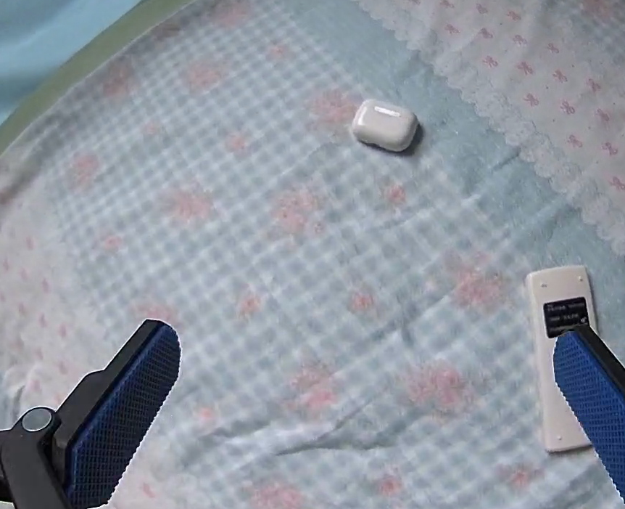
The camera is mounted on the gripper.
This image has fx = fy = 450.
### the depth at the surface at (243, 309)? Give it in inches. Answer in a sentence.
The camera is 15.5 inches from the surface at (243, 309).

### which one closer to camera, the surface at (57, 247) or the surface at (291, 453)? Answer in a sentence.
The closer one is the surface at (291, 453).

### What depth does the camera see the surface at (387, 35) at? Give it in inches. Tell me briefly.
Around 17.4 inches.

### Looking at this photo, what's the depth of the surface at (319, 442)? Give it in inches. Answer in a sentence.
It's 13.9 inches away.

### I need the actual distance from the surface at (386, 216) to the surface at (243, 309), not the on-screen one. Give it in inches. Tell me briefly.
Approximately 6.0 inches.

### Is the surface at (386, 216) nearer than 6 inches to the camera or not? (Y/N)
N.

